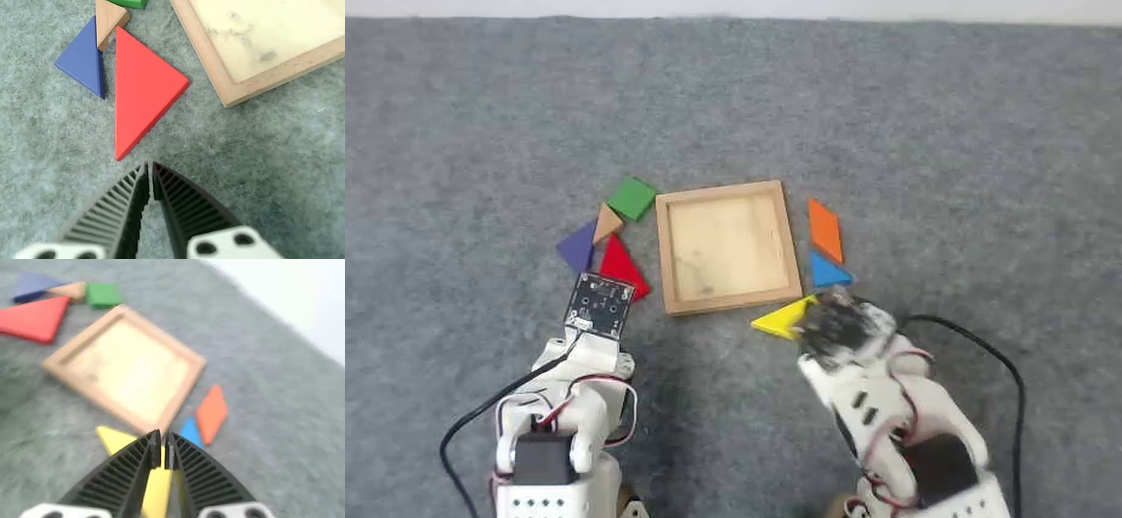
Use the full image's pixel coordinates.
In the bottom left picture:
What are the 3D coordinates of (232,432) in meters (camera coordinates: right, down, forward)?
(0.056, 0.045, 0.250)

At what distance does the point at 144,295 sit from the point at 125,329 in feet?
0.215

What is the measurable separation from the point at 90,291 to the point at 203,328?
139mm

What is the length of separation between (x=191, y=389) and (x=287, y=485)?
0.137m

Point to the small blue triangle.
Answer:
(190, 430)

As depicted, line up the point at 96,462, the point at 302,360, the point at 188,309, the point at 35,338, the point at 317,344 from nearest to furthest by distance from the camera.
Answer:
the point at 96,462
the point at 35,338
the point at 188,309
the point at 302,360
the point at 317,344

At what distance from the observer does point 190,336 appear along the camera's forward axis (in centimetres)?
29.8

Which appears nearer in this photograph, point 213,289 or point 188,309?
point 188,309

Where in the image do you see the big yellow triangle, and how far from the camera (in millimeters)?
[116,440], 201 millimeters

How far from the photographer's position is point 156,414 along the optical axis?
22.7 cm

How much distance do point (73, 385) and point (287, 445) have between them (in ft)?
0.751

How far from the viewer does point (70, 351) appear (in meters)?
0.219

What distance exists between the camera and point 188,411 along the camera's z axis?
24.7 cm

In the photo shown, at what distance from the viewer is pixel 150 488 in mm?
197

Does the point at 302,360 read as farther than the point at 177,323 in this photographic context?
Yes

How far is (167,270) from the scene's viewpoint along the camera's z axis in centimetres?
34.5

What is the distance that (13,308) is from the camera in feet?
0.730

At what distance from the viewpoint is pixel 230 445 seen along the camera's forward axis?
0.796ft

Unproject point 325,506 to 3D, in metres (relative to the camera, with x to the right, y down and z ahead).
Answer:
(0.154, 0.123, 0.252)
